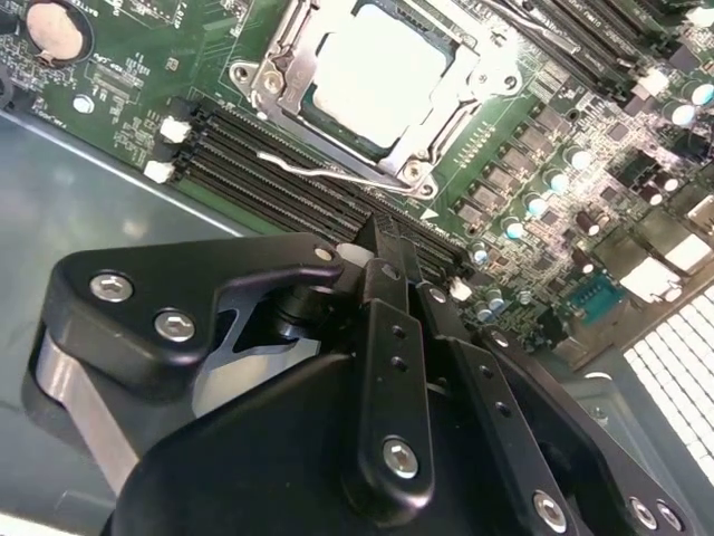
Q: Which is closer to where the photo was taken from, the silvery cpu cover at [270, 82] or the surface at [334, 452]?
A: The surface at [334, 452]
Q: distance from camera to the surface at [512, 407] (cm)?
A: 8.5 centimeters
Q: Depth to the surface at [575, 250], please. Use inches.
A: 8.8 inches
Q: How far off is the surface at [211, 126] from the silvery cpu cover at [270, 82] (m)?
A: 0.033 meters
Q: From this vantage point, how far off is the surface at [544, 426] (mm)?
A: 98 millimeters
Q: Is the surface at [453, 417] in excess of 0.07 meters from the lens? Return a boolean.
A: True
